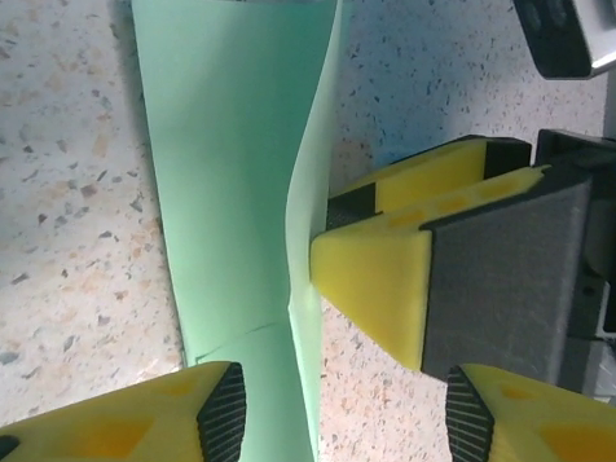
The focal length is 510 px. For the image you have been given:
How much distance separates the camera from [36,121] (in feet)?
0.374

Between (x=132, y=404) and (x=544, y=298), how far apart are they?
3.47 inches

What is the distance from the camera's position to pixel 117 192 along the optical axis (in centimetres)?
12.8

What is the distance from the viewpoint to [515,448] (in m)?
0.061

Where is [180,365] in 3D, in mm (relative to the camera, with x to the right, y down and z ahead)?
(-36, 38, 148)

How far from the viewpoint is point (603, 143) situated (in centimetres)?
13.8

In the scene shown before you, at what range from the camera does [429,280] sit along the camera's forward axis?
0.374ft

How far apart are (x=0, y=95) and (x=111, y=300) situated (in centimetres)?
5.4

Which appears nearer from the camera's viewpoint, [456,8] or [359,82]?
[359,82]

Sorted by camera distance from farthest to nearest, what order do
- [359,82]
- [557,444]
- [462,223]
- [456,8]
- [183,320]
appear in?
1. [456,8]
2. [359,82]
3. [183,320]
4. [462,223]
5. [557,444]

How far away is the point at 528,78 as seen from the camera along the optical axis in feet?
0.903

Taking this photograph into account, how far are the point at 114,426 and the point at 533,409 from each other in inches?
2.28

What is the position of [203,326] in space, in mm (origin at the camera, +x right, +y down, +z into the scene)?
(-30, 28, 152)

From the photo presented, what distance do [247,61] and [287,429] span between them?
0.124m

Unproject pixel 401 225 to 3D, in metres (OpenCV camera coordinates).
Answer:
(0.023, -0.001, 0.121)

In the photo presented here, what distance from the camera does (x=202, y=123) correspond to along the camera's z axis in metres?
0.141

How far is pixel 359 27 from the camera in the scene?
0.582 ft

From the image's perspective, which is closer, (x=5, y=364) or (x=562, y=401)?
(x=562, y=401)

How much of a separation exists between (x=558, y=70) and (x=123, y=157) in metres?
0.128

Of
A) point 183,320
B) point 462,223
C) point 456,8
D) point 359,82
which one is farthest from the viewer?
point 456,8

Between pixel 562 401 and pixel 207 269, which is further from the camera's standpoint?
pixel 207 269

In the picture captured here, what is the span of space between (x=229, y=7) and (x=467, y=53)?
0.133m

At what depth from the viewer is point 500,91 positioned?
10.03 inches
